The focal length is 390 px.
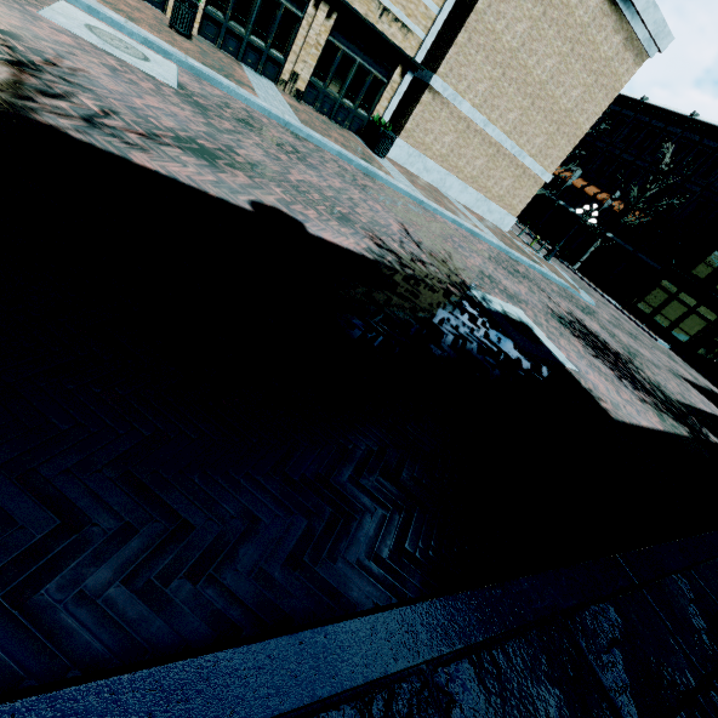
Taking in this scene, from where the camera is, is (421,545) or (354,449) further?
(354,449)

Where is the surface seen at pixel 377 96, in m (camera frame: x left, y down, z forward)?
(-0.77, -10.83, 15.86)

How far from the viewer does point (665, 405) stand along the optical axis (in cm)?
1055

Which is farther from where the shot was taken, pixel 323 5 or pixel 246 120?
pixel 323 5

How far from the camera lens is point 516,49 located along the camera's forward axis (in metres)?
16.1

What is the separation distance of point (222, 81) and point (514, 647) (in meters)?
11.5

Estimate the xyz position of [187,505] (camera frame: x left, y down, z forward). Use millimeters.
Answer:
(829, 704, 1873)

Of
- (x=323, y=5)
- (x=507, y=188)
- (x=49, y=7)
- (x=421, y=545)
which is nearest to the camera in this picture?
(x=421, y=545)

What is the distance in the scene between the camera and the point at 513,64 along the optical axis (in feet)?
54.2

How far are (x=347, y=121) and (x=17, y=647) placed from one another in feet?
60.6

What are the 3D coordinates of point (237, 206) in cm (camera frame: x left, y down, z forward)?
(150, -188, 473)

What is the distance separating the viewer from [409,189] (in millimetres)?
13150

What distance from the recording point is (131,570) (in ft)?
5.14

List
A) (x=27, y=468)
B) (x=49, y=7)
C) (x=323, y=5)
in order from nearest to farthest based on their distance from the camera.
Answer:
(x=27, y=468) < (x=49, y=7) < (x=323, y=5)

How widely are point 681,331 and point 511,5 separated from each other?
75.0ft

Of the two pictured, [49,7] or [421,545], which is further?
[49,7]

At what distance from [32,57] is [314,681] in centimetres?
696

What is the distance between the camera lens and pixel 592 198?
36993mm

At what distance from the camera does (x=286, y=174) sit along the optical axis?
6.97 meters

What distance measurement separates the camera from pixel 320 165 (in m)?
9.05

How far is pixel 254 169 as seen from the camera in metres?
6.15

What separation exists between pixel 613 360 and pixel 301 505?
1184 centimetres

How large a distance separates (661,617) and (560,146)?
75.0 feet
